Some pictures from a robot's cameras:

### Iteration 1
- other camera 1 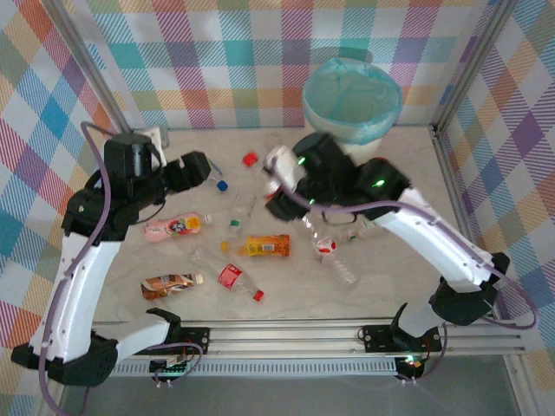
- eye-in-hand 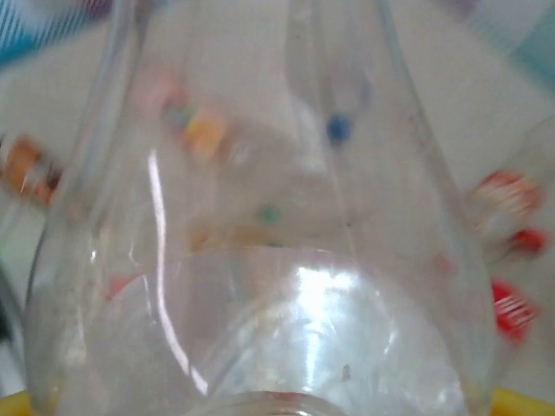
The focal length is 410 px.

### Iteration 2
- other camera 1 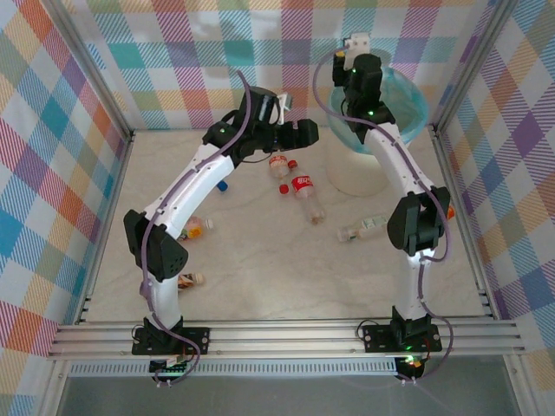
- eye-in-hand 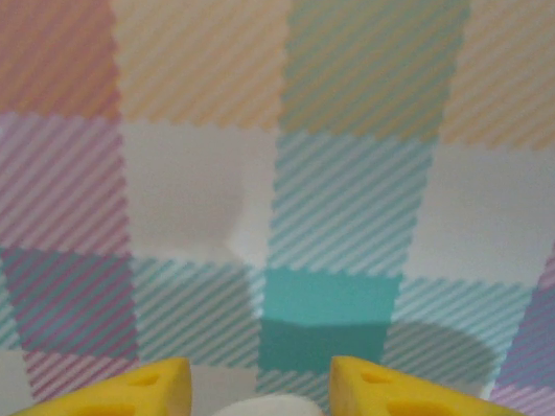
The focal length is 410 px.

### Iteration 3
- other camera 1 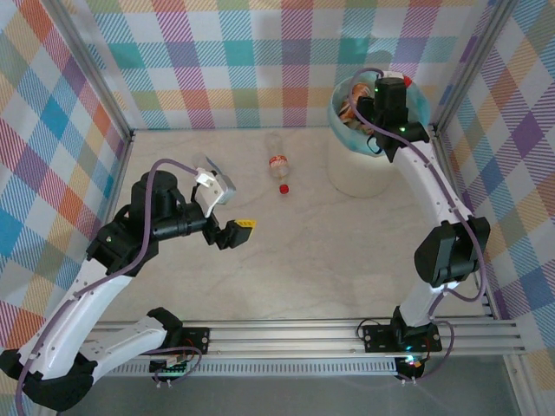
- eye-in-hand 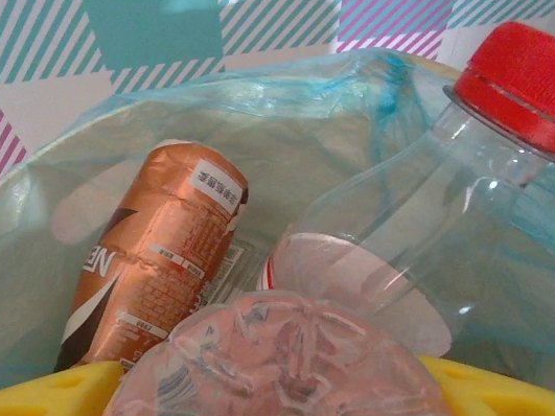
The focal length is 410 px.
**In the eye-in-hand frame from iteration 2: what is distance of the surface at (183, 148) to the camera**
The distance from the camera to the surface at (183, 148) is 23.1 cm.

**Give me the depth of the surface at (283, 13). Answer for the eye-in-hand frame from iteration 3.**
Seen from the camera, the surface at (283, 13) lies at a depth of 29.8 cm.

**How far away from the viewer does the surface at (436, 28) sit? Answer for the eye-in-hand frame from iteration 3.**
The range from the camera to the surface at (436, 28) is 33.3 cm.

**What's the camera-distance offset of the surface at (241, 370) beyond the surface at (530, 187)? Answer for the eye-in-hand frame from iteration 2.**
Relative to the camera, the surface at (241, 370) is deeper than the surface at (530, 187) by 5.1 cm.

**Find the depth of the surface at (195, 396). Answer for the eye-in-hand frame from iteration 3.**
The estimated depth of the surface at (195, 396) from the camera is 6.7 cm.

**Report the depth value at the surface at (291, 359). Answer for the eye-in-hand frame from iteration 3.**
The distance between the lens and the surface at (291, 359) is 7.4 cm.

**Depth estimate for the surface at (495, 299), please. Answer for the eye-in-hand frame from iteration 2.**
The distance between the lens and the surface at (495, 299) is 27.6 cm.

